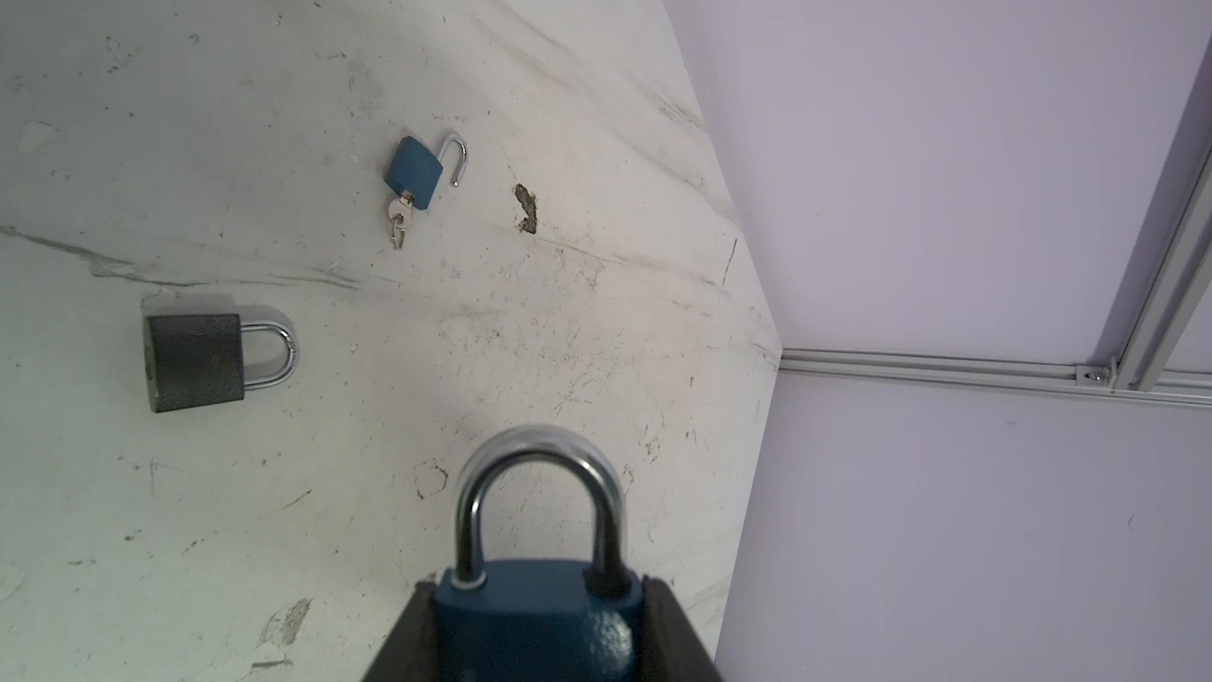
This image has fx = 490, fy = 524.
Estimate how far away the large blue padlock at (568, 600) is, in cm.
8.5
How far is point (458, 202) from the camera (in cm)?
28.0
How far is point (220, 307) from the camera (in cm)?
19.2
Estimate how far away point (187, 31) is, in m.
0.18
